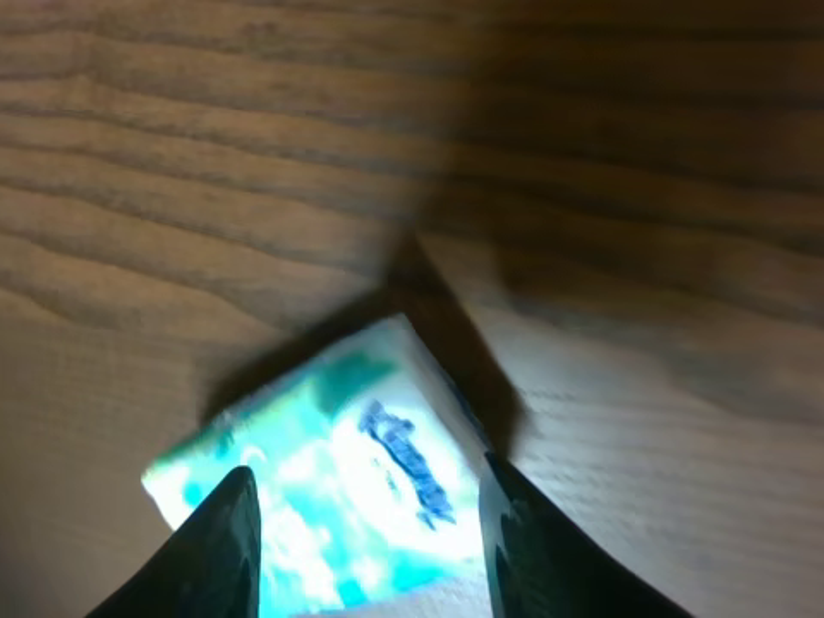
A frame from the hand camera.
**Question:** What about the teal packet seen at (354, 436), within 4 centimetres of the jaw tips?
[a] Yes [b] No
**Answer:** [a]

